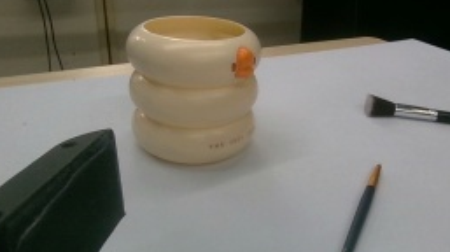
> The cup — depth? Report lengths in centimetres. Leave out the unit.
27.1
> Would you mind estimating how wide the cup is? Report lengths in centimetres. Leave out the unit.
9.5
